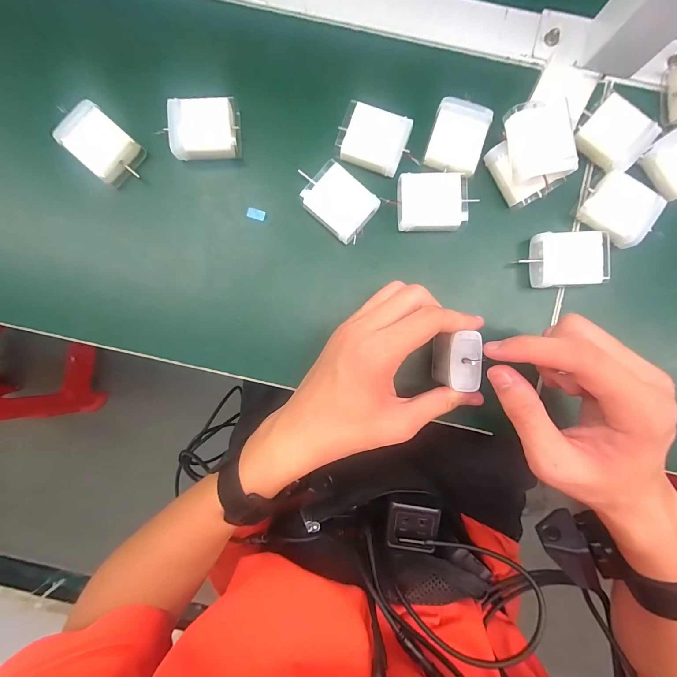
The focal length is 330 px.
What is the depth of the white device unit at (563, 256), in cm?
25.7
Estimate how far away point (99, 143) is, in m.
0.25
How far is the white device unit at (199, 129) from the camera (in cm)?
25.7
